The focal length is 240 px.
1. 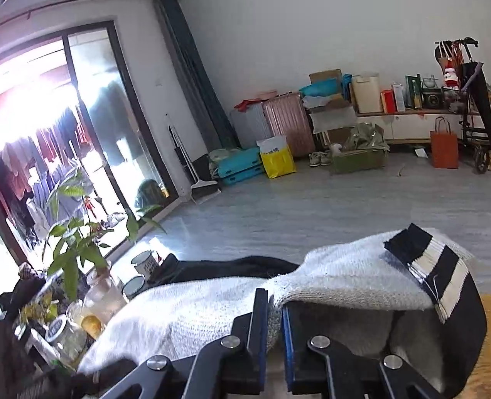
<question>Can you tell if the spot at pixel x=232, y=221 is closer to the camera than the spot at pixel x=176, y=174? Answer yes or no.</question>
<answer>yes</answer>
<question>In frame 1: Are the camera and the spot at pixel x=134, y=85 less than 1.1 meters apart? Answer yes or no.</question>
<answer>no</answer>
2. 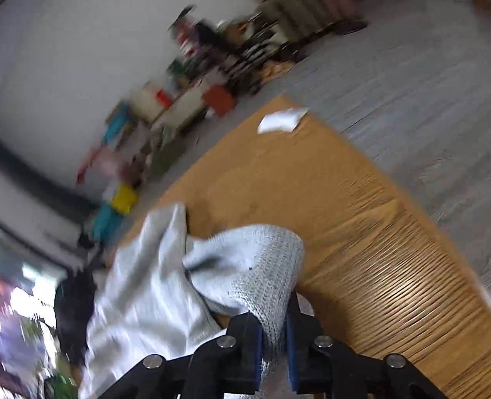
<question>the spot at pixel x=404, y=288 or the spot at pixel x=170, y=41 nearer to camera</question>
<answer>the spot at pixel x=404, y=288</answer>
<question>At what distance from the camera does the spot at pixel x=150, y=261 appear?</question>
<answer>around 0.36 meters</answer>
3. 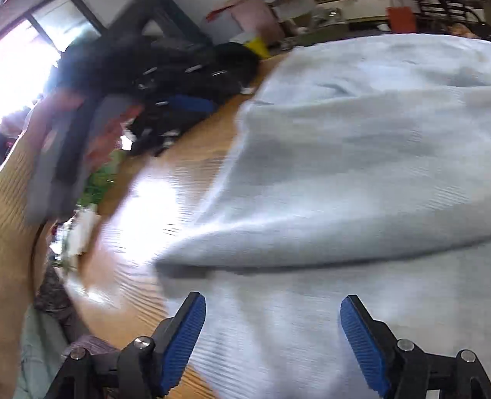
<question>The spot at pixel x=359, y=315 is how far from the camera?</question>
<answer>around 0.08 meters</answer>
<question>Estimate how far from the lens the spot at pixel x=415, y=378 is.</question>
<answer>around 0.04 meters</answer>
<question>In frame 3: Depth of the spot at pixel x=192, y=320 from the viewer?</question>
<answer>around 0.10 meters</answer>
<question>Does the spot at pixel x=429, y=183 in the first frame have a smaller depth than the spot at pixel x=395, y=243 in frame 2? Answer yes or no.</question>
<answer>no</answer>
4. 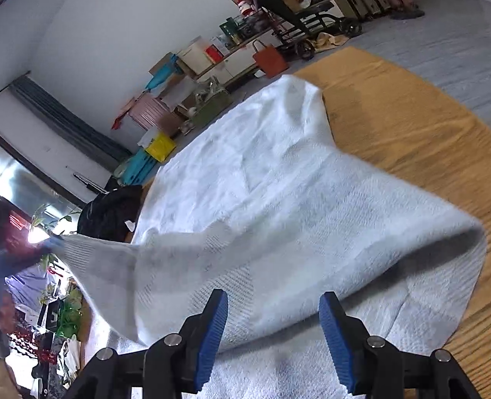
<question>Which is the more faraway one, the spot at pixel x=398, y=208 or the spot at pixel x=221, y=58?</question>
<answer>the spot at pixel x=221, y=58</answer>
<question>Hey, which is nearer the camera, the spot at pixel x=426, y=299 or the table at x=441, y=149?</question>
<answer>the spot at pixel x=426, y=299</answer>
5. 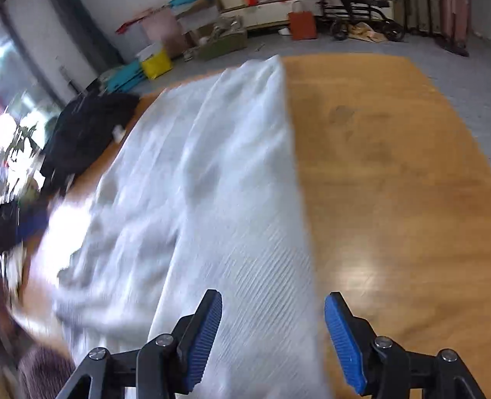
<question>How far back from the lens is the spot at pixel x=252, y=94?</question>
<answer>around 0.40 meters</answer>
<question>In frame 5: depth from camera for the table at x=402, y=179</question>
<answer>around 0.22 meters</answer>
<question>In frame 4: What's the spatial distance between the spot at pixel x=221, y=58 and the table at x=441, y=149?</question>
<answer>around 2.49 meters</answer>
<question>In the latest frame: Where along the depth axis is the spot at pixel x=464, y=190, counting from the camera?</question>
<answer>around 0.19 meters</answer>
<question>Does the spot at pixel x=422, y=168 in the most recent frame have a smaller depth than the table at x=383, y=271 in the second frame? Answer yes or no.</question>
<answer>no</answer>
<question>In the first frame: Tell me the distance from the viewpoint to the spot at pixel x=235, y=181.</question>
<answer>around 2.73 meters</answer>
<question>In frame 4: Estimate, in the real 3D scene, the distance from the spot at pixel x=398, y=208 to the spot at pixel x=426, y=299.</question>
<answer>around 0.07 meters</answer>
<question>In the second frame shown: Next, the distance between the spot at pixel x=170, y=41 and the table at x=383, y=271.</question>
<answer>around 2.91 meters</answer>
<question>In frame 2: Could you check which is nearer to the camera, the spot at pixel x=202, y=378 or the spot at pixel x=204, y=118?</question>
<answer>the spot at pixel x=202, y=378</answer>
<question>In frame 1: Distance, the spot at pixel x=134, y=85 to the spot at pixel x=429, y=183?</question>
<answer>around 3.11 meters</answer>
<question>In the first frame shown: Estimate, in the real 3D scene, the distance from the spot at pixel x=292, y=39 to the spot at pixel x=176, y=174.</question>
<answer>around 2.11 meters</answer>
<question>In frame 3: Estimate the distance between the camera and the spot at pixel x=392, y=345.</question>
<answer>around 0.06 meters</answer>
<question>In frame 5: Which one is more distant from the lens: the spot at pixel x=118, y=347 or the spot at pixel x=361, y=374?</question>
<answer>the spot at pixel x=118, y=347</answer>
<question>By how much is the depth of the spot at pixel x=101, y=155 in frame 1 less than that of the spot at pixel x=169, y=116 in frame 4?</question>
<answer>0.42 meters</answer>
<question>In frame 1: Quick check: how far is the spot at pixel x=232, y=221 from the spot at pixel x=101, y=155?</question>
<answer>around 1.66 meters</answer>
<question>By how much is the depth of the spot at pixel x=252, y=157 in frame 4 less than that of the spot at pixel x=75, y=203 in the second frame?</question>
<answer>2.58 meters</answer>
